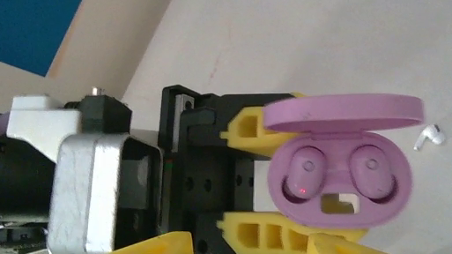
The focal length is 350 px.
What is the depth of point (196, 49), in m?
0.608
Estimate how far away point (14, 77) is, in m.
0.593
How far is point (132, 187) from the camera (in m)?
0.125
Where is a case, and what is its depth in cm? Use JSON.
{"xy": [344, 109], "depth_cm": 11.4}
